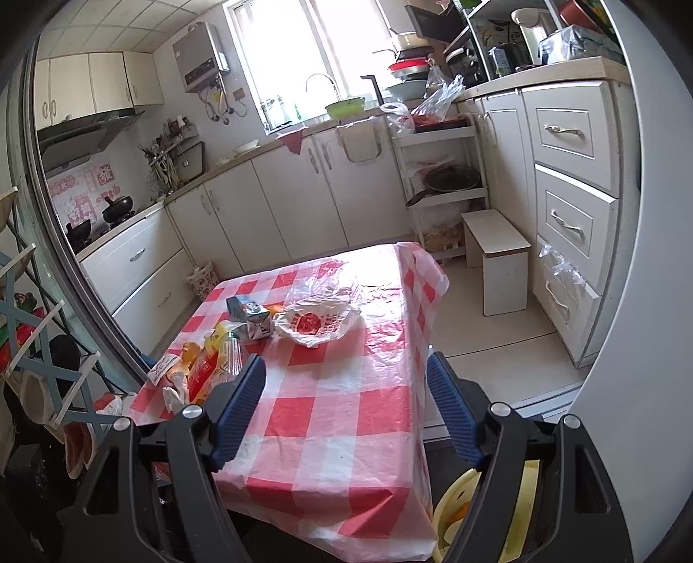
Can the camera see the white stool right now? (Y/N)
Answer:
Y.
Distance, the spot at (226, 174) to the shelf rack at (454, 195)?
Answer:
Roughly 1212 mm.
Depth reading at the spot at (453, 233)?
Answer:
Roughly 1142 mm.
Please give distance of the spot at (327, 449) from the spot at (377, 213).
Answer:
Roughly 1272 mm.
Find a small carton. Give the pixel, then the depth in millimeters.
Answer:
(254, 321), 398 mm
